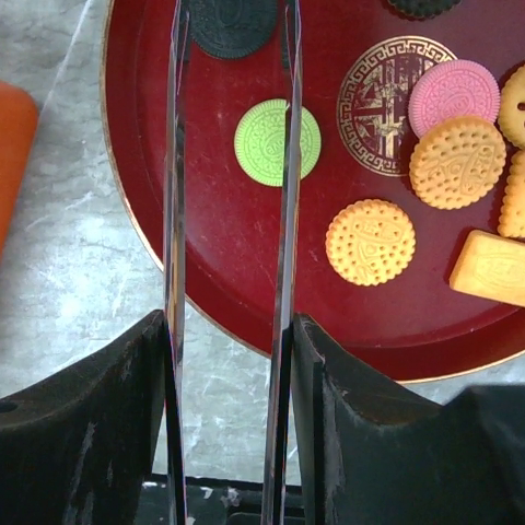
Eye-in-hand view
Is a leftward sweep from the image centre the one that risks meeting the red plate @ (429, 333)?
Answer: no
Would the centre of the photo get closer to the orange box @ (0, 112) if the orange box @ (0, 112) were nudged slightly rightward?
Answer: yes
